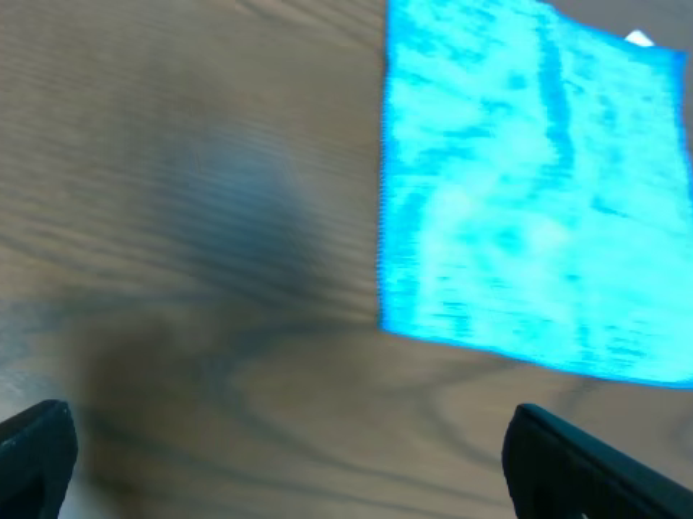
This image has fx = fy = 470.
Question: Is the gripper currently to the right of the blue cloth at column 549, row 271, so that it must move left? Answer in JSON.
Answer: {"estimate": false}

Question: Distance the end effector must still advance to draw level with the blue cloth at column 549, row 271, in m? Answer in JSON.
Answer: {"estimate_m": 0.201}

